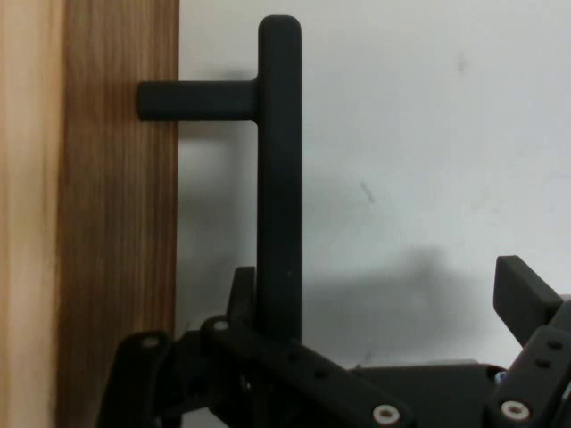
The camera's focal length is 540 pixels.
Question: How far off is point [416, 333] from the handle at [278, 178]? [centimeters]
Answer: 11.3 centimetres

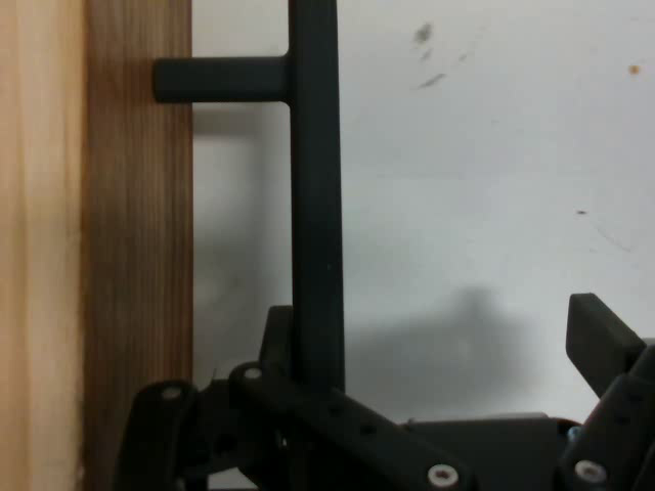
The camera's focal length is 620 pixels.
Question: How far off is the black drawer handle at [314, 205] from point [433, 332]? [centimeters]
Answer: 10.7 centimetres

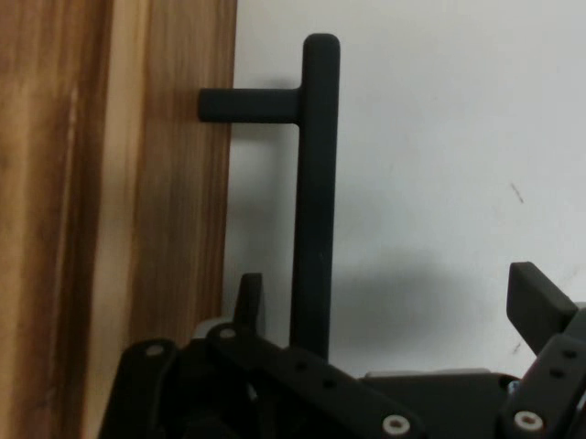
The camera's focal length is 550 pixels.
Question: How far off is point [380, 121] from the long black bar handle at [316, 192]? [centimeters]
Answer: 8.1 centimetres

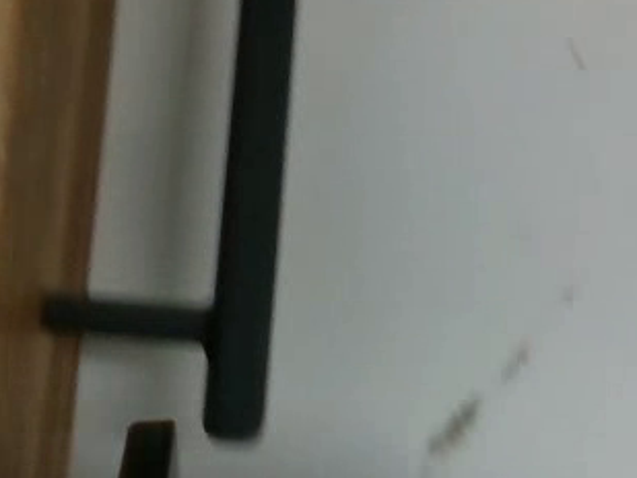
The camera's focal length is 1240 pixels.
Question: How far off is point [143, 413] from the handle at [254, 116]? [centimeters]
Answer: 9.9 centimetres

